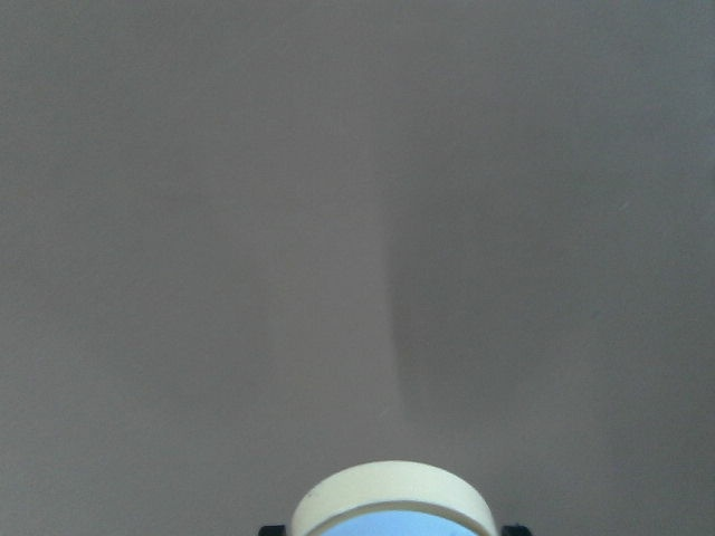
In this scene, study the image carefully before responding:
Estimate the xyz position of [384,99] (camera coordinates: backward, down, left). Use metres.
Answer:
(-0.225, -0.074, -0.012)

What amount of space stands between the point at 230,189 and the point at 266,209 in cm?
1.7

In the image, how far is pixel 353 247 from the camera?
226 millimetres

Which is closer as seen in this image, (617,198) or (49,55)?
(49,55)

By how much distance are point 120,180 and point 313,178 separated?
0.255ft

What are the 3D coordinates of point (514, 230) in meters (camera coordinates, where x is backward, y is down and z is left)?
(-0.239, -0.019, -0.072)

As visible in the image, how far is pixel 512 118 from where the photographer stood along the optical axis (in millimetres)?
236

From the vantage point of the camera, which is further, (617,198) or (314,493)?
(617,198)

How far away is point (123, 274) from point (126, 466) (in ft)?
0.26

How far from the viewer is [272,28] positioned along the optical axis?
0.22 metres

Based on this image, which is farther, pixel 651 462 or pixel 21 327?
pixel 651 462

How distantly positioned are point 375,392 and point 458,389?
1.53 inches

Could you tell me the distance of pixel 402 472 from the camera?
143mm

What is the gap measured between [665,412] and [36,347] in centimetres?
29.0

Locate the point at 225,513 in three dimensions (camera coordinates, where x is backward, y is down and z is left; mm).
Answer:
(-224, 104, 57)

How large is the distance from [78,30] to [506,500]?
27.6cm

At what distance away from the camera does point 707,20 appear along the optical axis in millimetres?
250

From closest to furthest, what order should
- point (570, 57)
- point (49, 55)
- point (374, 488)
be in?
1. point (374, 488)
2. point (49, 55)
3. point (570, 57)

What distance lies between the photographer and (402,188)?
0.749 ft

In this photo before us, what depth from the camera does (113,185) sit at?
209 mm

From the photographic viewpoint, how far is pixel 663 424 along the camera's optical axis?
0.850 ft

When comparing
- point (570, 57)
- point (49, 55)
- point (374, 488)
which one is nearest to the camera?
point (374, 488)

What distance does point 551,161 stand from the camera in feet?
0.79
